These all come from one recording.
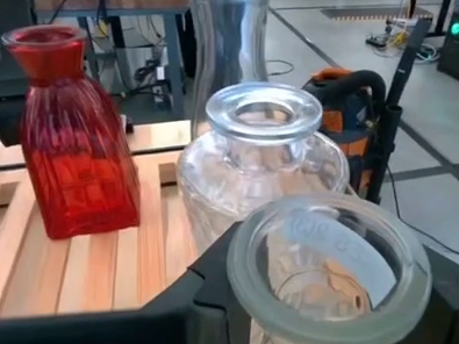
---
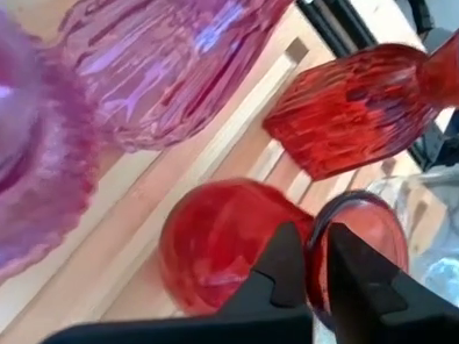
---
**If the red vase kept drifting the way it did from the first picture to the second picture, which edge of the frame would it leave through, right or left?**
Right.

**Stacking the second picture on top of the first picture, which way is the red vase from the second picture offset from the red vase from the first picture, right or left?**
Right.

